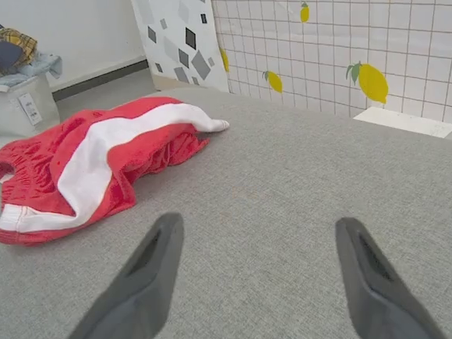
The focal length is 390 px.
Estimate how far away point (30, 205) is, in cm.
28.2
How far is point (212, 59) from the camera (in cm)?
124.1
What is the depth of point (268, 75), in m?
1.098
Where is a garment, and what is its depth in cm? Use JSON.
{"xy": [66, 171], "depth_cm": 29.1}
